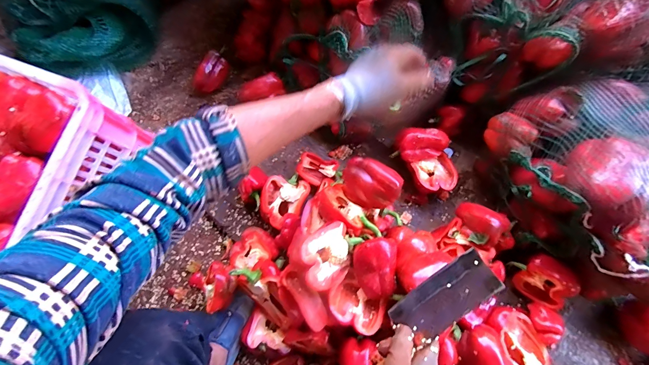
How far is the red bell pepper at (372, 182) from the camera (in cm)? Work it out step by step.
Opposite edges: (343, 182), (403, 182)
Physical size ≈ 10.8 cm
Size in pixels = 403 - 343 = 60 px
Focal length ≈ 310 px
Distance from the camera = focal length · physical size / size in pixels = 310 · 10.8 / 60 = 55.8 cm
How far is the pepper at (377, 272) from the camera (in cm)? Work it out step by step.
Opposite edges: (376, 237), (376, 299)
Physical size ≈ 10.2 cm
Size in pixels = 299 - 237 = 62 px
Distance from the camera = focal length · physical size / size in pixels = 310 · 10.2 / 62 = 51.0 cm
